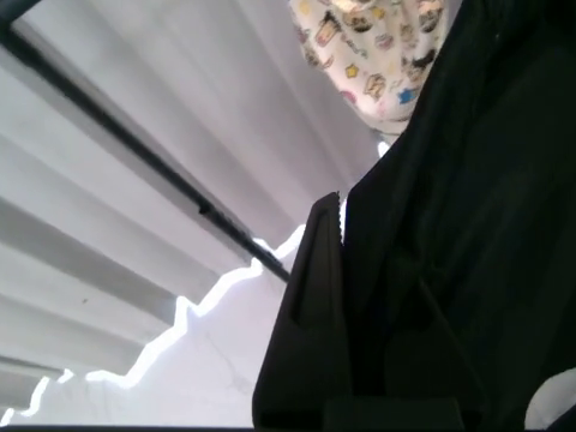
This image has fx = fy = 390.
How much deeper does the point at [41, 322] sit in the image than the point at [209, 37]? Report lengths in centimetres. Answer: 29.4
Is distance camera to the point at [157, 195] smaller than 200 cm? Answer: yes
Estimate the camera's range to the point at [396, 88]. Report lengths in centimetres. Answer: 65.6
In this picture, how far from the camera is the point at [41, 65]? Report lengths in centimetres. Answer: 46.3
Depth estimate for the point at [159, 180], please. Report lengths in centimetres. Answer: 111.8
